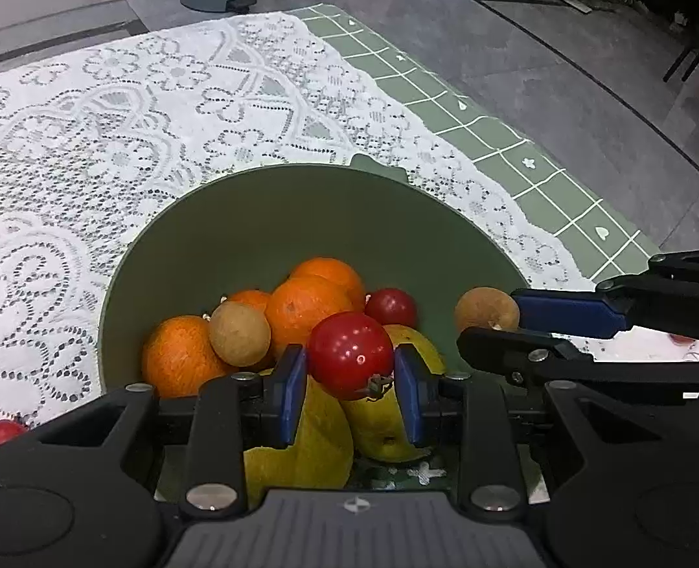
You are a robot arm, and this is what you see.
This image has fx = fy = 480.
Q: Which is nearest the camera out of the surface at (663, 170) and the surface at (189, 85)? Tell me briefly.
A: Pretty sure it's the surface at (189, 85).
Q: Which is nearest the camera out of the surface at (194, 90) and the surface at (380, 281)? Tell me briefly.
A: Pretty sure it's the surface at (380, 281).
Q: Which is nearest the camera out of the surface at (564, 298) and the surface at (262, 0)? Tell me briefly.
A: Pretty sure it's the surface at (564, 298).
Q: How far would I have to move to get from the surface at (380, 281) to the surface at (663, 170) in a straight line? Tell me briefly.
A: My estimate is 166.8 centimeters.
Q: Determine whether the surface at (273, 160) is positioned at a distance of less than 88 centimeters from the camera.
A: yes
